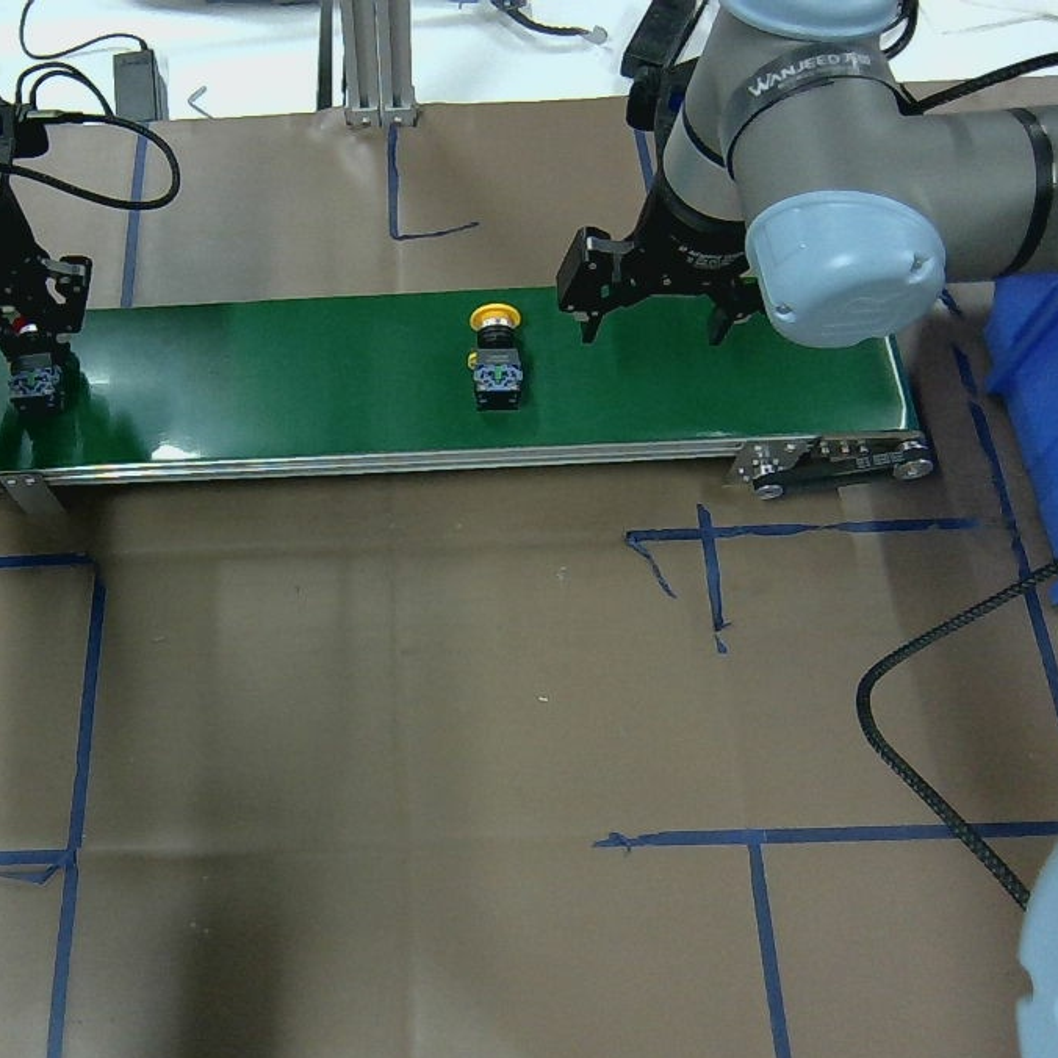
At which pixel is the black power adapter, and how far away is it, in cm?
(141, 93), 120.8 cm
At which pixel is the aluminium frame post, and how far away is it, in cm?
(377, 47), 98.6 cm
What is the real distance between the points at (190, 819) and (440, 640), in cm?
23.1
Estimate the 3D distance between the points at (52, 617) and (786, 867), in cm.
58.3
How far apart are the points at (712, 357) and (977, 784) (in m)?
0.369
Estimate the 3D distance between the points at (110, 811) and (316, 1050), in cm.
22.5
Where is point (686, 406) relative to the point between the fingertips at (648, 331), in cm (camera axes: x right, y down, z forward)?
4.2, 4.7, 5.4
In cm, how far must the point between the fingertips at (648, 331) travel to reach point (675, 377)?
8.4
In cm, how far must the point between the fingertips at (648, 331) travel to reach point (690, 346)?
9.3
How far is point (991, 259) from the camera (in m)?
0.488
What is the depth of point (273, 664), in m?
0.849
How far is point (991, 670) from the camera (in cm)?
82.0
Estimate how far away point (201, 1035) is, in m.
0.743
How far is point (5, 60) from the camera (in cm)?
124.9
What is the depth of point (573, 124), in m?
1.054
